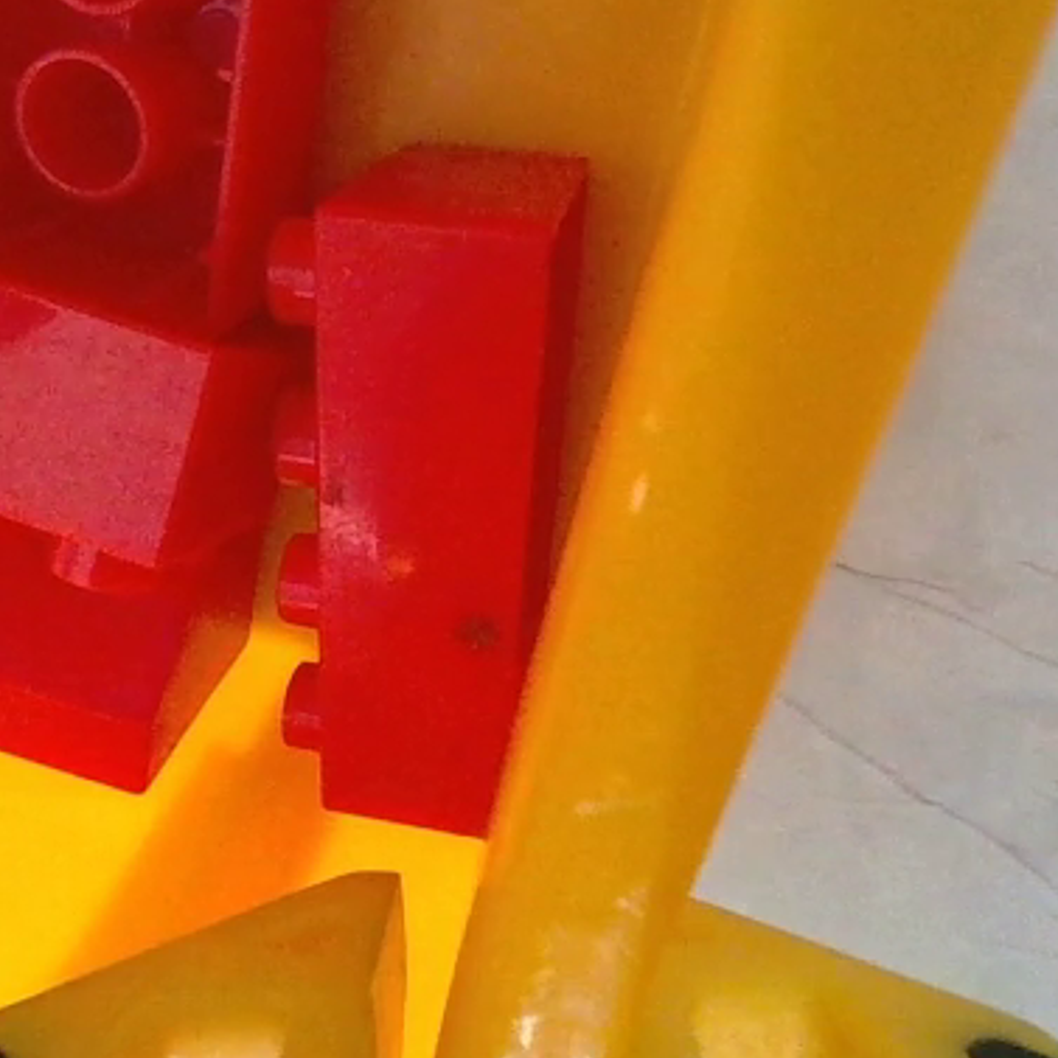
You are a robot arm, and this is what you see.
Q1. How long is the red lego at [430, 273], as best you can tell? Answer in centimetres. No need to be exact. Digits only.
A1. 6

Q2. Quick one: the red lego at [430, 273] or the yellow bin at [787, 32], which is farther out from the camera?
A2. red lego

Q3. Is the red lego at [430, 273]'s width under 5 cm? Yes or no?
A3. yes

